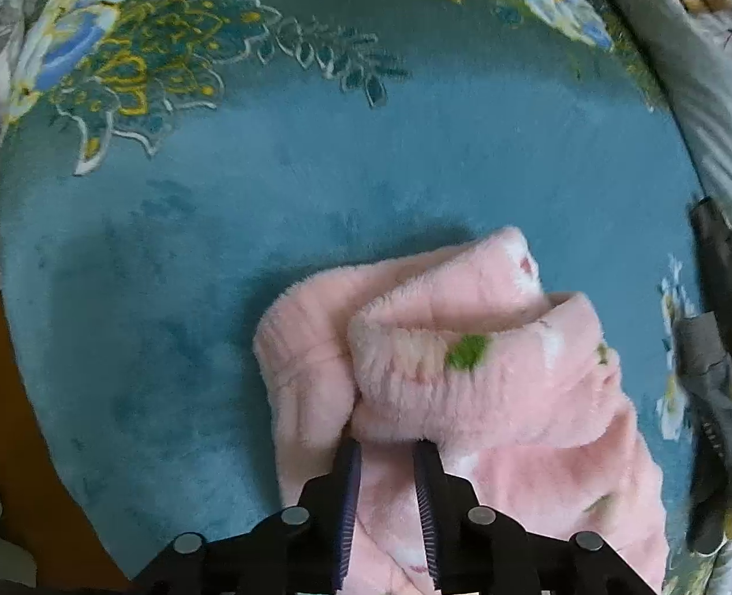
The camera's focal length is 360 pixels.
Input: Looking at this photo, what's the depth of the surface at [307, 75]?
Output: 17.5 centimeters
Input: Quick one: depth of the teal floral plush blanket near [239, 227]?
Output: 15.7 centimeters
